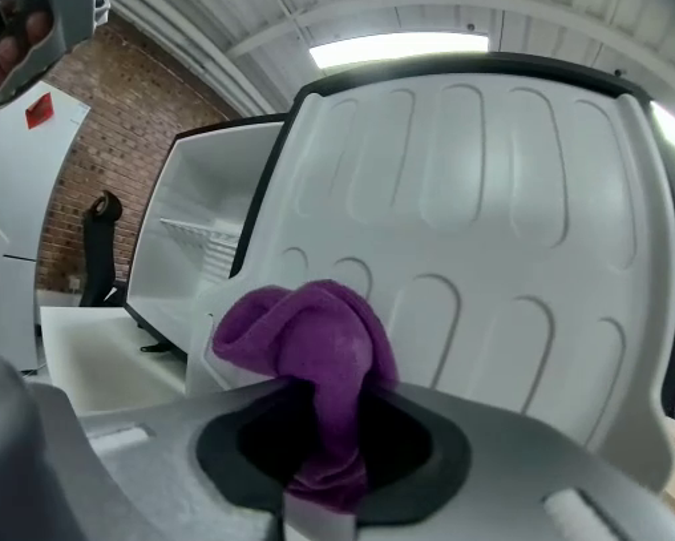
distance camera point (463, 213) 11.8 centimetres
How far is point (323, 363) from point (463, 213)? 12.3 centimetres
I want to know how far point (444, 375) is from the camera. 10.4 centimetres
